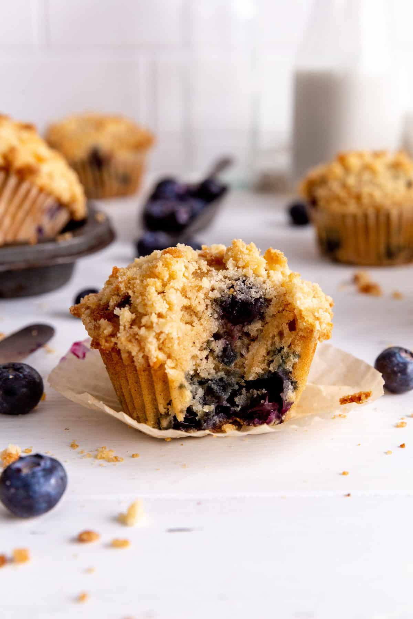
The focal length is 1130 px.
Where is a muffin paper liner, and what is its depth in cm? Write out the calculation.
Pixel: (313, 399)
Edges: (51, 383), (382, 389)
Size in pixels = √((382 − 51)² + (389 − 383)²) = 331 px
Real size ≈ 11.0 cm
Depth = focal length × real size ÷ size in pixels = 1130 × 11.0 ÷ 331 = 37.6 cm
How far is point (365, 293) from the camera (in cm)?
50.9
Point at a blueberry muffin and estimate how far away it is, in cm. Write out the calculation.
Pixel: (208, 337)
Edges: (89, 335), (329, 337)
Size in pixels = √((329 − 89)² + (337 − 335)²) = 240 px
Real size ≈ 7.4 cm
Depth = focal length × real size ÷ size in pixels = 1130 × 7.4 ÷ 240 = 34.8 cm
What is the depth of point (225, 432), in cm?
35.0
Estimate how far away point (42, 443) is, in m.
0.353
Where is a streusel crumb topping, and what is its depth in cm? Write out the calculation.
Pixel: (189, 297)
Edges: (74, 314), (316, 284)
Size in pixels = √((316 − 74)² + (314 − 284)²) = 244 px
Real size ≈ 7.5 cm
Depth = focal length × real size ÷ size in pixels = 1130 × 7.5 ÷ 244 = 34.7 cm
